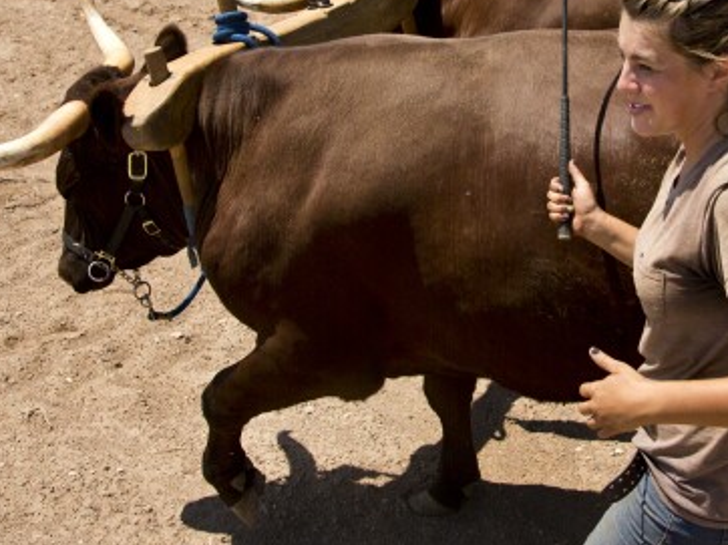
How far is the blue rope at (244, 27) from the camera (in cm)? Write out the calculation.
Endpoints: (211, 35), (279, 39)
Real span ≈ 25.7 cm
Span in pixels = sqrt((279 - 211)^2 + (39 - 35)^2) = 68 px
Focal length ≈ 1000 px
Depth = focal length * real span / span in pixels = 1000 * 25.7 / 68 = 377.9 cm
